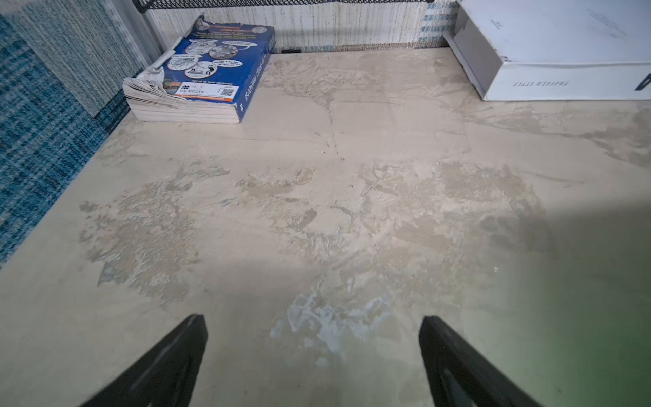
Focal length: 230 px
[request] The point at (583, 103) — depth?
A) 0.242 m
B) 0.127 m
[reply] A
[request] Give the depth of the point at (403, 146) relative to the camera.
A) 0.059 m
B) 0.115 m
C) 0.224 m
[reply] C
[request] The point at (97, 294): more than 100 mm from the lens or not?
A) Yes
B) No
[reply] A
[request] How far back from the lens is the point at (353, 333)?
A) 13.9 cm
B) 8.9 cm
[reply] A
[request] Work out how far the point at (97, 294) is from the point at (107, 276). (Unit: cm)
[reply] 1.2 cm
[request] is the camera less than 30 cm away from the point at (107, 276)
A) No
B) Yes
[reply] B
